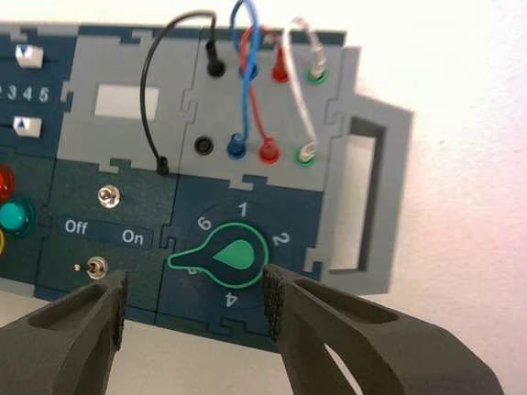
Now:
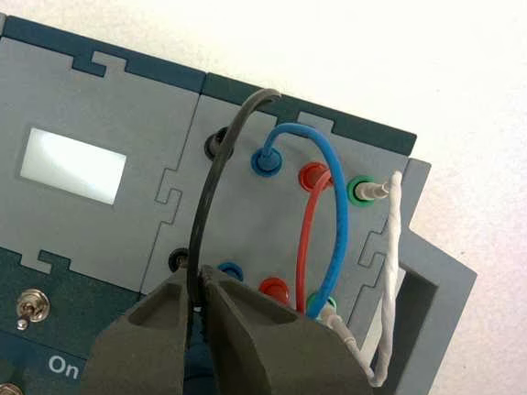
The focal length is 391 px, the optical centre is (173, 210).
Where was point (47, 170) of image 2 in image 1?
[111, 107]
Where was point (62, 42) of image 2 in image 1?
[113, 30]
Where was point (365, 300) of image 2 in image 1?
[335, 147]
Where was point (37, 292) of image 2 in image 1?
[110, 187]
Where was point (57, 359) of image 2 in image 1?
[128, 232]
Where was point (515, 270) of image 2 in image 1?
[491, 148]
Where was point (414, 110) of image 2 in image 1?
[372, 45]
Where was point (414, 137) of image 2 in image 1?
[345, 32]
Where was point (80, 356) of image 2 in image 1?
[143, 227]
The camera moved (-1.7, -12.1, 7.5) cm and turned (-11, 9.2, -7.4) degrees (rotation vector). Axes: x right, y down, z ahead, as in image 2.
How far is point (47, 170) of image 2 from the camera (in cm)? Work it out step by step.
Same point in image 1: (111, 107)
Lens distortion: small
Without the rotation = (111, 107) rotated by (11, -9.2, 7.4) degrees = (58, 3)
Shift in y = 3 − 170 = -167 px
Pixels from centre = 3 − 210 = -207 px
Depth = (focal length × move down − pixels from centre × move ahead) / shift = (391 × (-12.1) − (-207) × 7.5) / (-167) = (-4731.1 − (-1552.5)) / (-167) = -3178.6 / (-167) = 19.0 cm
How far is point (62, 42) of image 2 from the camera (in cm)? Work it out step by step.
Same point in image 1: (113, 30)
Lens distortion: small
Without the rotation = (113, 30) rotated by (11, -9.2, 7.4) degrees = (68, -92)
Shift in y = -92 − 42 = -134 px
Pixels from centre = -92 − 210 = -302 px
Depth = (focal length × move down − pixels from centre × move ahead) / shift = (391 × (-12.1) − (-302) × 7.5) / (-134) = (-4731.1 − (-2265)) / (-134) = -2466.1 / (-134) = 18.4 cm
